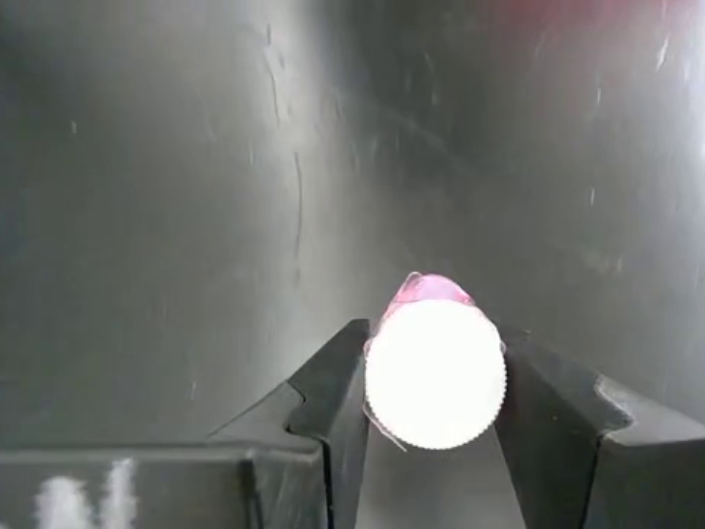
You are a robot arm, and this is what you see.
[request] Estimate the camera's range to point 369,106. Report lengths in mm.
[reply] 273
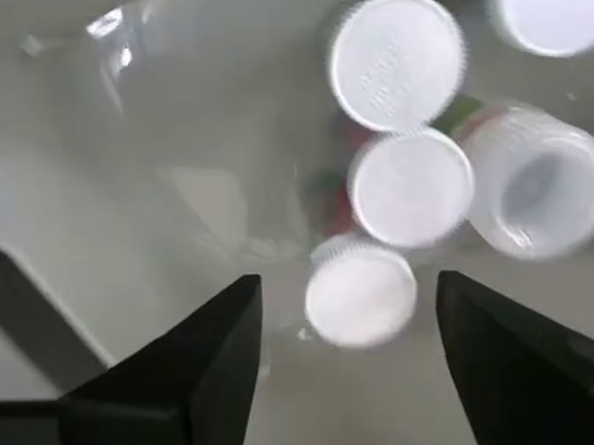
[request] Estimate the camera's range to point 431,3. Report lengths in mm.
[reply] 96
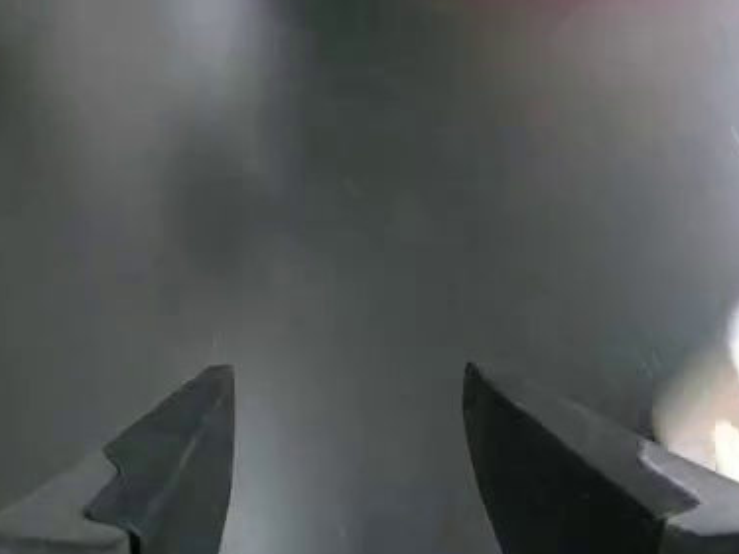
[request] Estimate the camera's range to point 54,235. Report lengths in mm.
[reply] 321
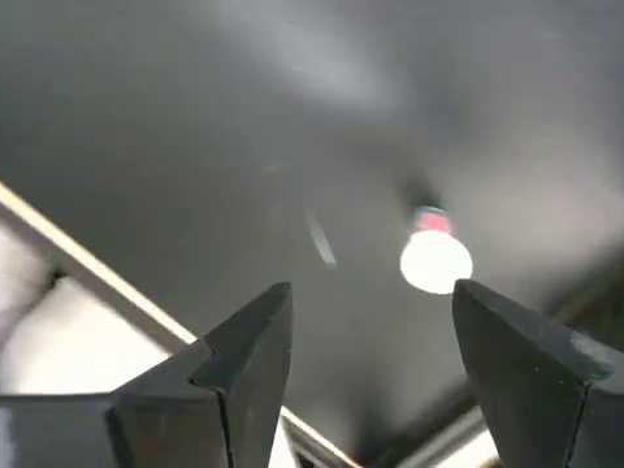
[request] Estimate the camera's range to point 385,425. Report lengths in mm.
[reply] 309
